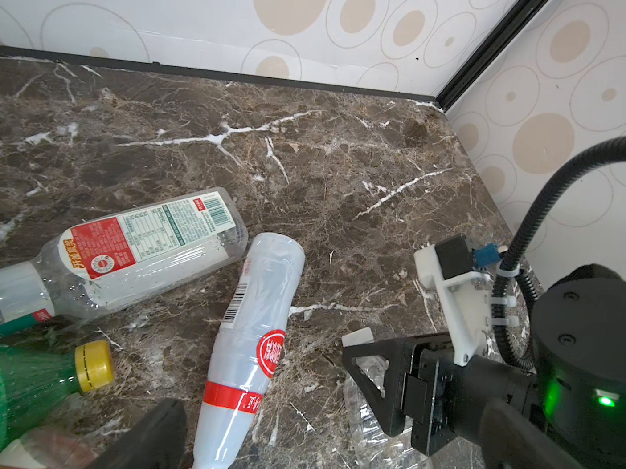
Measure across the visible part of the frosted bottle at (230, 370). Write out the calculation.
Physical size ~ 4.9 cm
Opposite edges: (209, 364), (269, 382)
Apparent size = sqrt((269 - 209)**2 + (382 - 364)**2) = 63 px
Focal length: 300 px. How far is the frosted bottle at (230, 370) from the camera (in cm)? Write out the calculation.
Distance from the camera = focal length * physical size / apparent size = 300 * 4.9 / 63 = 23.3 cm
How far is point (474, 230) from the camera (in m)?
0.53
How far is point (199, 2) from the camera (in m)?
0.36
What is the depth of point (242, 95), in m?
0.41
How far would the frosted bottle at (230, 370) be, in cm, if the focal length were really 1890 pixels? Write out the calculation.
Distance from the camera = focal length * physical size / apparent size = 1890 * 4.9 / 63 = 147.0 cm
